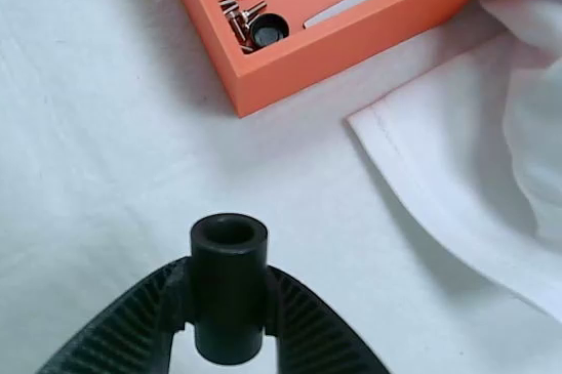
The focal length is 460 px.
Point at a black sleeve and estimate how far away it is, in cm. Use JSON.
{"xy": [228, 284], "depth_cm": 12.1}
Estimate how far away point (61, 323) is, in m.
0.190
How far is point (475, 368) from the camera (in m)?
0.185
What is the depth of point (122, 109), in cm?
19.7
